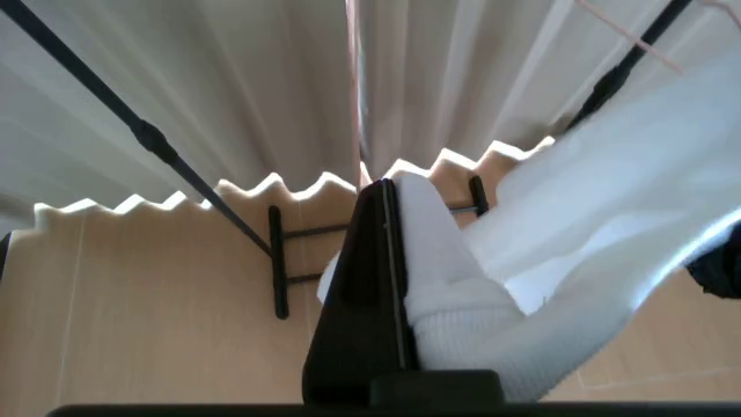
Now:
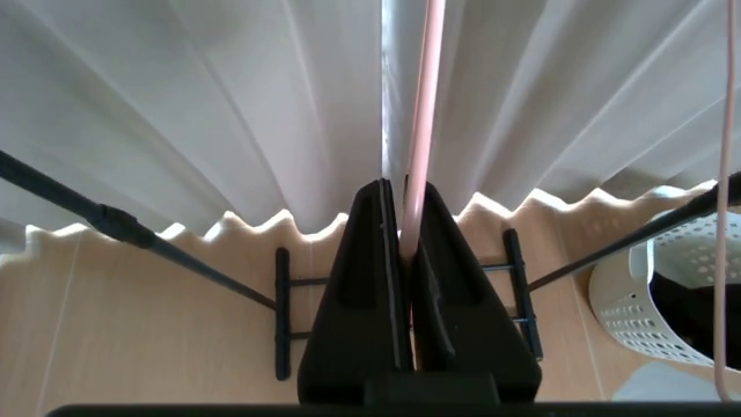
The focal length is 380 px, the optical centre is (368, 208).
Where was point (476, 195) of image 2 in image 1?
[443, 150]
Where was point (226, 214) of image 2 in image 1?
[220, 182]
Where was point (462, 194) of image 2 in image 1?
[431, 148]
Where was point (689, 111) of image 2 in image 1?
[603, 52]
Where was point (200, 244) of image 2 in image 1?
[199, 211]
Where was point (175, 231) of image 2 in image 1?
[176, 200]
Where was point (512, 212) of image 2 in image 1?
[476, 163]
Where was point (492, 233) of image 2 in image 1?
[460, 181]
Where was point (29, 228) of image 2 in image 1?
[37, 206]
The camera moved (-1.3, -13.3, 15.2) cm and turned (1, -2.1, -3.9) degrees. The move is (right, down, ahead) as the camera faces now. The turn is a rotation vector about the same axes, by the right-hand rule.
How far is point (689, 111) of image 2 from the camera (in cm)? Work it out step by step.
Match in image 1: (603, 52)
Lens distortion: small
Without the rotation = (603, 52) rotated by (-1, 2.1, 3.9) degrees = (631, 73)
Shift in x = 631 - 689 = -58 px
Pixels from centre = 631 - 368 = 263 px
Depth = (focal length × move right - pixels from centre × move ahead) / shift = (380 × (-1.3) - 263 × 15.2) / (-58) = (-494 - 3997.6) / (-58) = -4491.6 / (-58) = 77.4 cm
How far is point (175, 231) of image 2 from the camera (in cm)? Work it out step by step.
Match in image 1: (176, 200)
Lens distortion: small
Without the rotation = (176, 200) rotated by (-1, 2.1, 3.9) degrees = (194, 194)
Shift in y = 194 - 231 = -37 px
Pixels from centre = 194 - 208 = -14 px
Depth = (focal length × move down - pixels from centre × move ahead) / shift = (380 × (-13.3) - (-14) × 15.2) / (-37) = (-5054 - (-212.8)) / (-37) = -4841.2 / (-37) = 130.8 cm
